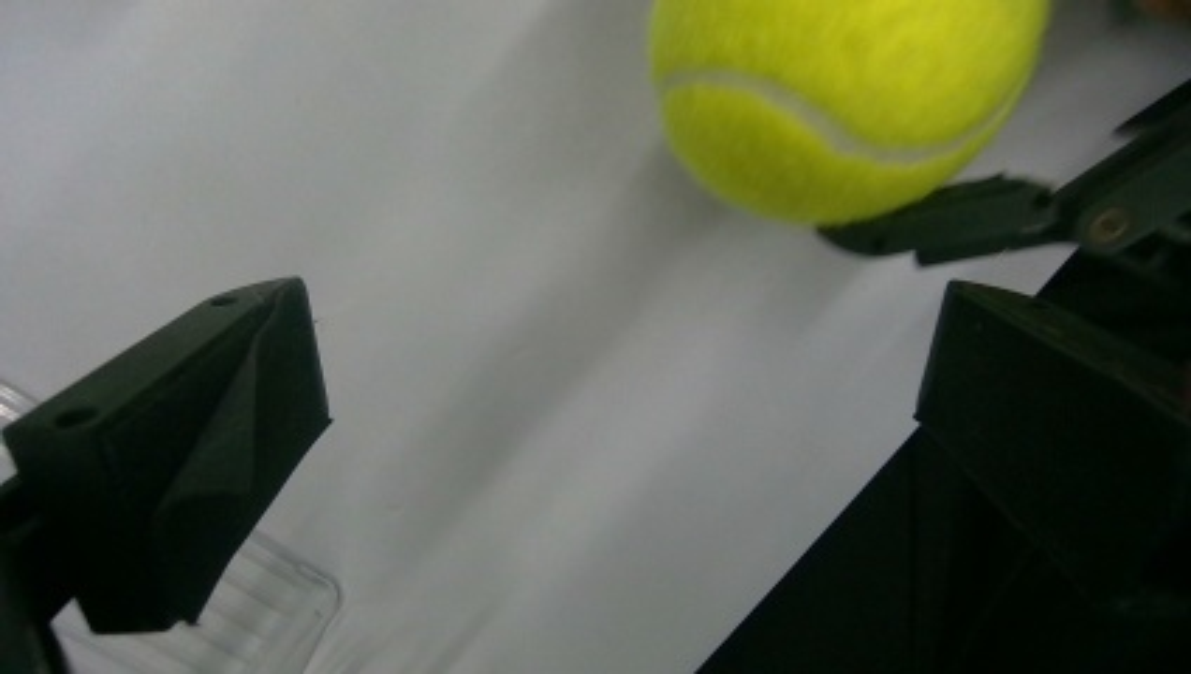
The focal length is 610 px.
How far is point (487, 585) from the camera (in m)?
0.20
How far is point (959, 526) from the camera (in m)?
0.21
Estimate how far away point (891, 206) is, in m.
0.11
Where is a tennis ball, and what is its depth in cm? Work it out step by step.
Pixel: (838, 99)
Edges: (661, 112), (1009, 112)
Apparent size = 1009 − 661 = 348 px
Real size ≈ 5.8 cm
Distance from the camera = focal length × real size / apparent size = 610 × 5.8 / 348 = 10.2 cm
